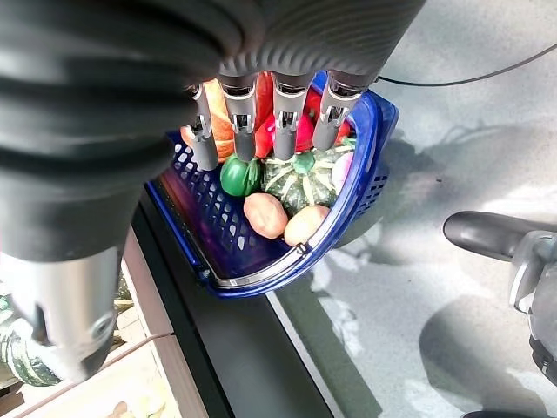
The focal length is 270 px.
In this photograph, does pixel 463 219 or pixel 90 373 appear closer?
pixel 90 373

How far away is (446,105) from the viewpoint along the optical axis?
0.538 m

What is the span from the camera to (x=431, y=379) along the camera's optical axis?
1.894 ft

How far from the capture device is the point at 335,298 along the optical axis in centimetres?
68.1

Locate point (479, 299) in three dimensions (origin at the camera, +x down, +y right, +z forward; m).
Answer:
(0.142, 0.405, 0.527)

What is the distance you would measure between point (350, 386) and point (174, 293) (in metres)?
0.532

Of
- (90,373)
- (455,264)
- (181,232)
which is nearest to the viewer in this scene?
(90,373)

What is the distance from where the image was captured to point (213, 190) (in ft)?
1.746

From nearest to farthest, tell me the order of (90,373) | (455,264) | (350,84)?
(90,373) → (350,84) → (455,264)

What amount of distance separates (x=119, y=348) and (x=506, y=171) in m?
0.661

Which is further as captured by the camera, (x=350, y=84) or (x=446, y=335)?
(x=446, y=335)

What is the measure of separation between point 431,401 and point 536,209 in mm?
426

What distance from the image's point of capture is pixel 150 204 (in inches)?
16.97

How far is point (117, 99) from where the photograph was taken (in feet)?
0.146

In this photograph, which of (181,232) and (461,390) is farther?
(461,390)

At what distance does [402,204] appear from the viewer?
58.9cm

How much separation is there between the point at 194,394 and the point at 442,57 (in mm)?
697

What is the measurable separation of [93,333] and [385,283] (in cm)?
64.3

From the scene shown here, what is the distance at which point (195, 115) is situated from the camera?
0.064 metres

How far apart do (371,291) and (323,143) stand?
548mm

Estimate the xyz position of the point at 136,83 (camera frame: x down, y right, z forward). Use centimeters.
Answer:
(-2.4, -2.2, 4.7)

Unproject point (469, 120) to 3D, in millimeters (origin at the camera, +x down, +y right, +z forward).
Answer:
(-194, 384, 522)

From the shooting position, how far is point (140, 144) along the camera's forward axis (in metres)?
0.051
